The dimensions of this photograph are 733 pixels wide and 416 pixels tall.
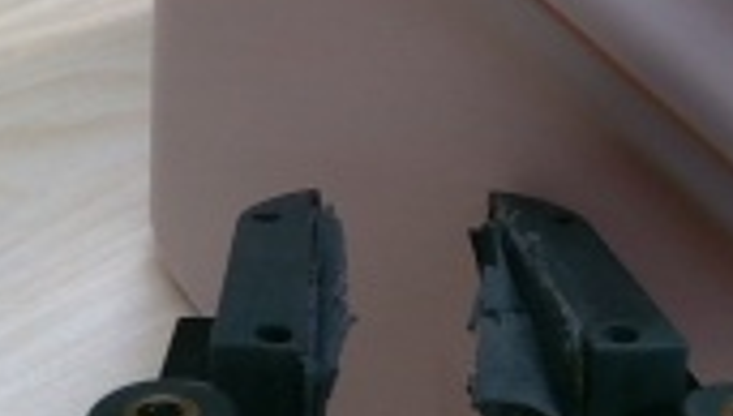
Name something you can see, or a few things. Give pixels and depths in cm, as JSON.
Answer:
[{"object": "pink wall", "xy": [362, 100], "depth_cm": 13.0}]

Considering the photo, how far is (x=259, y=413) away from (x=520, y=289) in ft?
0.105

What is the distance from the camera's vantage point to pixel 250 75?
160 millimetres

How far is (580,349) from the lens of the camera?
0.256 ft

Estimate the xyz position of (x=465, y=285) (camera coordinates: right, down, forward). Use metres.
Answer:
(0.013, 0.010, 0.125)

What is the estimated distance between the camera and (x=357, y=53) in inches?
4.96

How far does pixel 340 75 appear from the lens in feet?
0.436

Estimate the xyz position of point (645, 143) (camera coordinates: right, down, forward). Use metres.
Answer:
(0.026, -0.006, 0.090)

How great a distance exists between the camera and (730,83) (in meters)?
0.078

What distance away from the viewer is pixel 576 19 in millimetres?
88

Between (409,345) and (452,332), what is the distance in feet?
0.051

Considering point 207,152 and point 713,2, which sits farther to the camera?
point 207,152

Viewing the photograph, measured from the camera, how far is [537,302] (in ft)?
0.295

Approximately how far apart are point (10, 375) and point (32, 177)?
0.177ft

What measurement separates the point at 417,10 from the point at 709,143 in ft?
0.126

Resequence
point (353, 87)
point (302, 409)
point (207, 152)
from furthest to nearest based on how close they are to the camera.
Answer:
point (207, 152) → point (353, 87) → point (302, 409)

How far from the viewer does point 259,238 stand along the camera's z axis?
95 mm

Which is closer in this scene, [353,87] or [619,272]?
[619,272]
